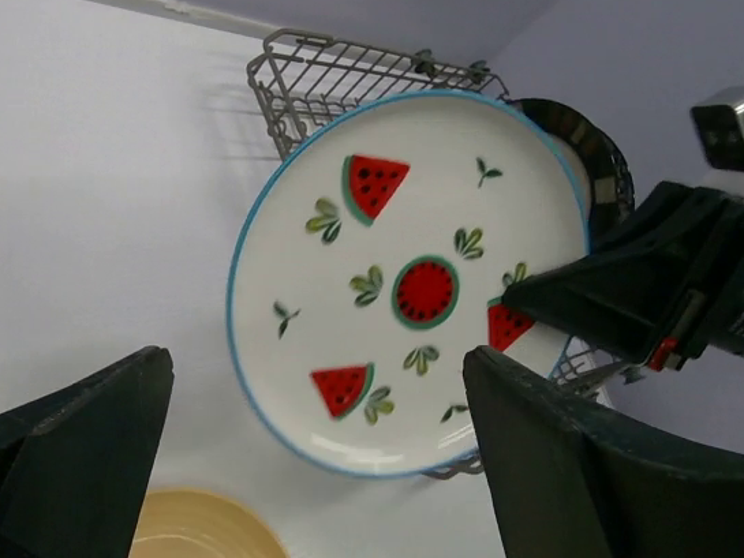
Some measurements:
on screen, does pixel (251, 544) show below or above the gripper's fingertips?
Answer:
Pixel (251, 544) appears below the gripper's fingertips in the picture.
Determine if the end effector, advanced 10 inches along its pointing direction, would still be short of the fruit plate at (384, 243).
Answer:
No.
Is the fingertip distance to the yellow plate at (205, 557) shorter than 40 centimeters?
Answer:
Yes.
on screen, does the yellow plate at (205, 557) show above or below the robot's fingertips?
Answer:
In the photo, the yellow plate at (205, 557) is below the robot's fingertips.
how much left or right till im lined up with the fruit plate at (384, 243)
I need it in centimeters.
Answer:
About 3.0 centimeters right, I think.
